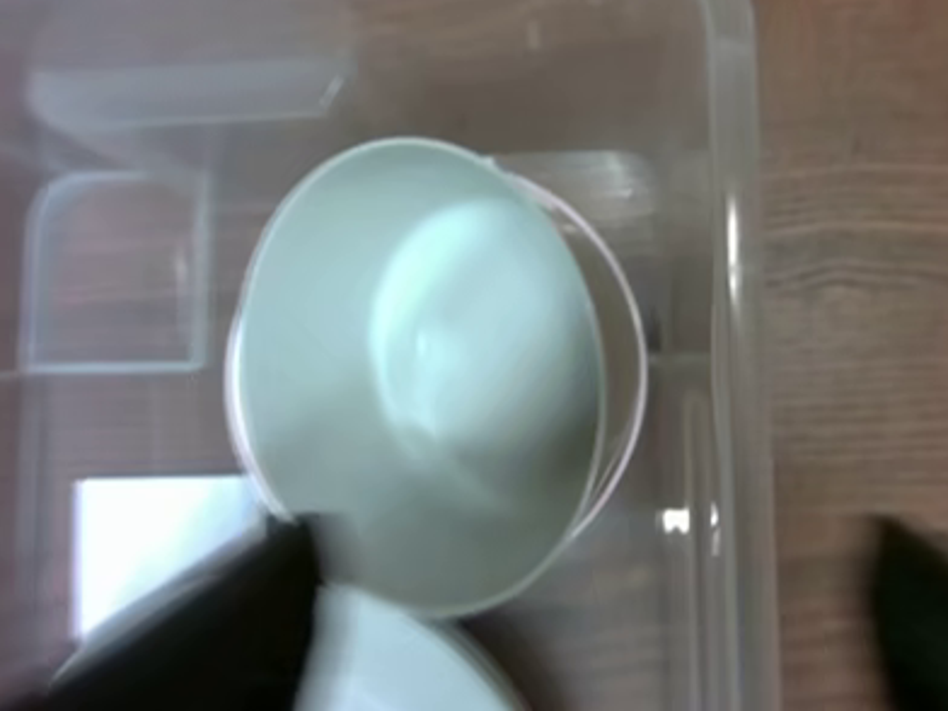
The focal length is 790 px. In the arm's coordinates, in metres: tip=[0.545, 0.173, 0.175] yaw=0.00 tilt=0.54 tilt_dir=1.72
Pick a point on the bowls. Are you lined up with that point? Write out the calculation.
Bowls: at (434, 359)
Where the gripper would land: (619, 451)
Offset right in the picture ~ -0.062 m
Offset up in the picture ~ 0.022 m
Picture right, in the arm's axes = (cos(yaw), sin(yaw)) = (cos(0.00), sin(0.00)) = (1.000, 0.000)
Picture up, in the arm's axes = (-sin(yaw), cos(yaw)) = (0.000, 1.000)
Move = offset right * picture right + offset up * picture up = -0.062 * (1.000, 0.000) + 0.022 * (0.000, 1.000) = (-0.062, 0.022) m
Goal = tip + move = (0.545, 0.173) + (-0.062, 0.022) = (0.483, 0.195) m
Distance to move = sqrt((-0.062)**2 + 0.022**2) = 0.066 m
Lined up (within 0.02 m)? 0.066 >= 0.02, so no
